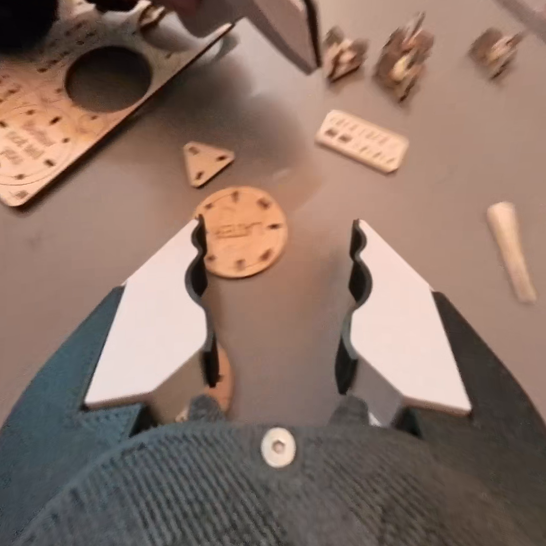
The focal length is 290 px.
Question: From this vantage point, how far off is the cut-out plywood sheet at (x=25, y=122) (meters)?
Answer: 0.166 meters

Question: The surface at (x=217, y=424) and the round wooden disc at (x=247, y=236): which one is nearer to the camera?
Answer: the surface at (x=217, y=424)

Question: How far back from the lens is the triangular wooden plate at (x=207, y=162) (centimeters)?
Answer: 16.8 centimeters

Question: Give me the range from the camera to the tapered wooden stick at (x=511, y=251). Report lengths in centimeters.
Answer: 16.8 centimeters

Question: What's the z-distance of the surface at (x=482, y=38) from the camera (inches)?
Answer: 7.5 inches

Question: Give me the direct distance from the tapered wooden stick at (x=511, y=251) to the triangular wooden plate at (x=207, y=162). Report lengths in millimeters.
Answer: 187 millimeters

